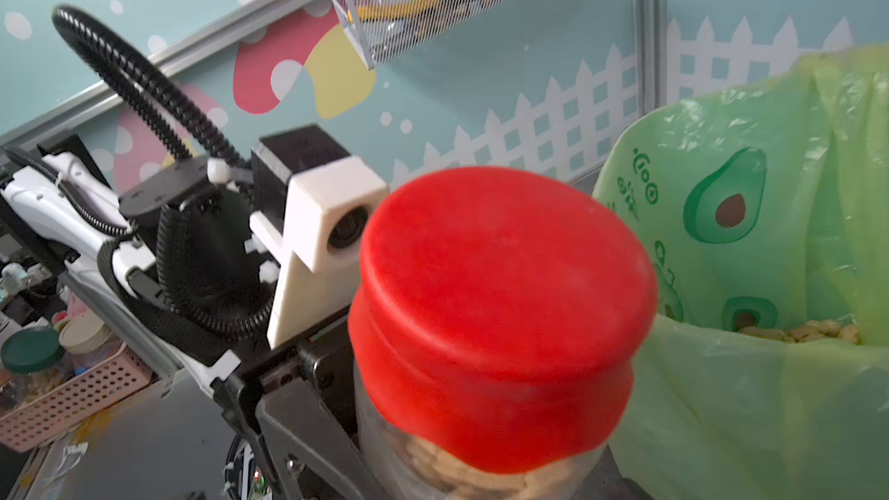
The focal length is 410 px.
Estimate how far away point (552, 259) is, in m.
0.08
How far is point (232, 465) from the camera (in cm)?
55.2
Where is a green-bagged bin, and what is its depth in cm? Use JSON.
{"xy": [801, 192], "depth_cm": 27.0}
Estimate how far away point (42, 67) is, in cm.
53.5
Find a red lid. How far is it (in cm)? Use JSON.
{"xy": [502, 313], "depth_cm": 7.5}
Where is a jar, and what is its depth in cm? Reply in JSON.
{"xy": [36, 361], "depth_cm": 66.4}
